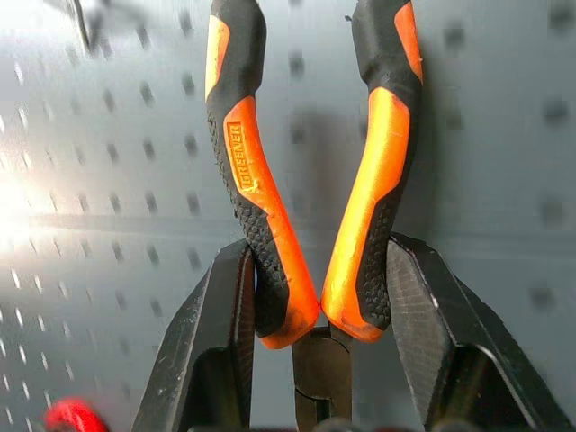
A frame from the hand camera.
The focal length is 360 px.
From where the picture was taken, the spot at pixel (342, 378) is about 9 centimetres away.
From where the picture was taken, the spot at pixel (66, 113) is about 18 centimetres away.
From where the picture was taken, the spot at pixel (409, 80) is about 8 centimetres away.
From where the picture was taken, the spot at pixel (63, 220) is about 19 centimetres away.
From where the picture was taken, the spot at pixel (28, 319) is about 21 centimetres away.
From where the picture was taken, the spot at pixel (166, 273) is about 16 centimetres away.
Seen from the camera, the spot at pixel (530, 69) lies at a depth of 10 centimetres.
